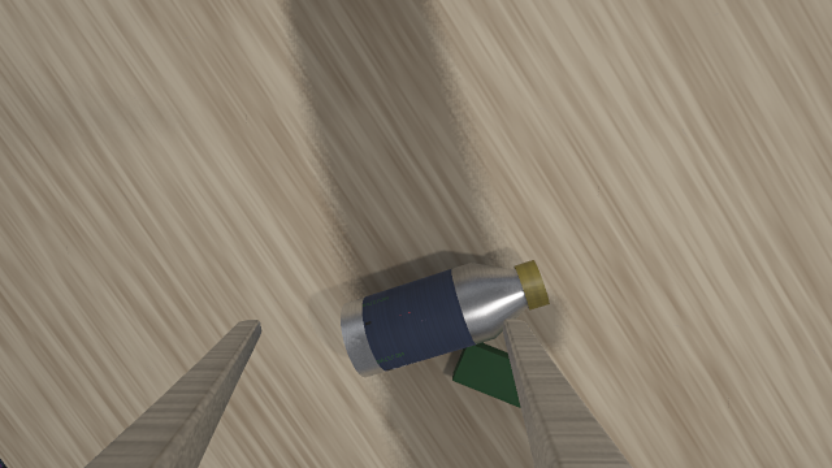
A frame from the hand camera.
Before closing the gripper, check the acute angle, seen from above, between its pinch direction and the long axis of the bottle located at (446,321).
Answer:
19 degrees
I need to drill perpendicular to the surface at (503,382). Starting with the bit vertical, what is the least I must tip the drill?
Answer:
0 degrees
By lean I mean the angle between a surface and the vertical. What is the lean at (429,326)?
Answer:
87 degrees
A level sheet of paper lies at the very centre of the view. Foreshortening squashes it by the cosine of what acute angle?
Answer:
10 degrees
